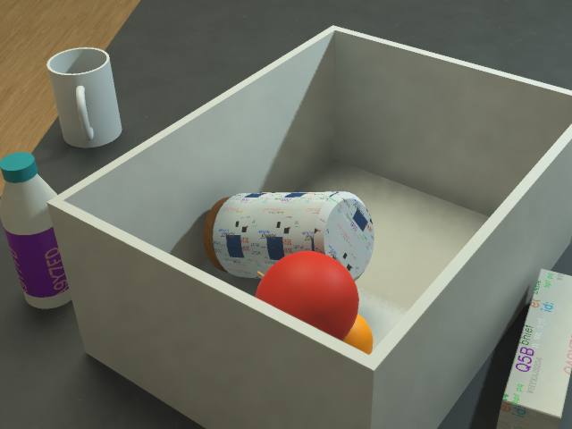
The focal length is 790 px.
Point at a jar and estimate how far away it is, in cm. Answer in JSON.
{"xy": [287, 229], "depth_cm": 68.8}
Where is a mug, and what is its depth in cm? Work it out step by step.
Pixel: (85, 96)
Endpoints: (75, 48), (93, 146)
Span in the image = sqrt((93 - 75)**2 + (146 - 48)**2) = 100 px
Actual span ~ 12.7 cm
Distance = focal length * actual span / span in the image = 790 * 12.7 / 100 = 100.3 cm
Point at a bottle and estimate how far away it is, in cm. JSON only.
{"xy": [32, 232], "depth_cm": 71.6}
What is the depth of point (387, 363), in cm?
49.0
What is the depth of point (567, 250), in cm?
82.0
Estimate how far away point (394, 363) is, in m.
0.501
